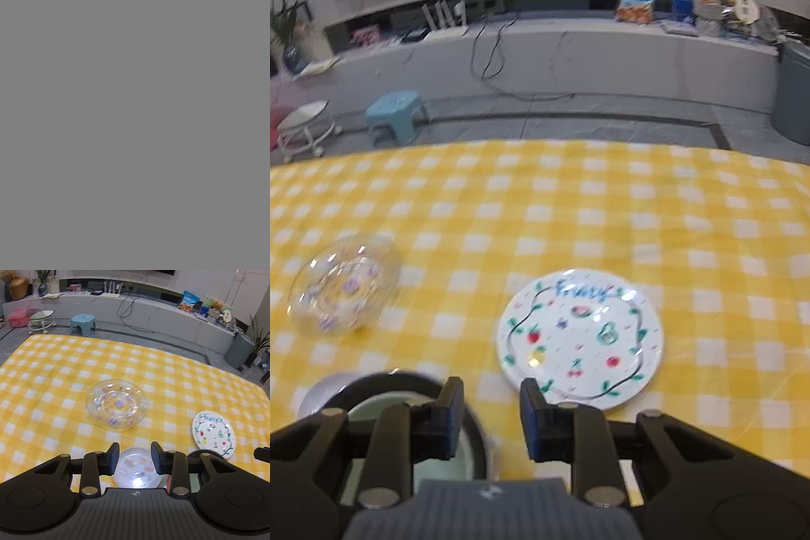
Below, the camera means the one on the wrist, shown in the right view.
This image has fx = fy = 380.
Next, the distance between the white fruit-patterned plate located at (580,337) and the yellow checked cloth located at (601,196). Report lengths in m. 0.21 metres.
Does the yellow checked cloth located at (601,196) or the white fruit-patterned plate located at (580,337) sit farther from the camera? The yellow checked cloth.
In terms of distance from the camera, by what margin does point (574,103) exceed point (524,376)? Report lengths in m. 1.20 metres.
